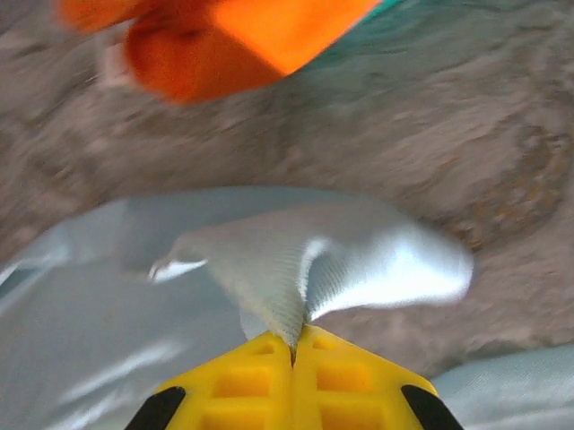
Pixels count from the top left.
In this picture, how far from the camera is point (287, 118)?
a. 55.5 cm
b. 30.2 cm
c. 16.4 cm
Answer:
b. 30.2 cm
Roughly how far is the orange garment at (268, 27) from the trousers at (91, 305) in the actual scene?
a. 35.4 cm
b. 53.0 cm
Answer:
a. 35.4 cm
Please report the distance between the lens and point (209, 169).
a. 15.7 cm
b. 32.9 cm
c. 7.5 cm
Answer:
b. 32.9 cm
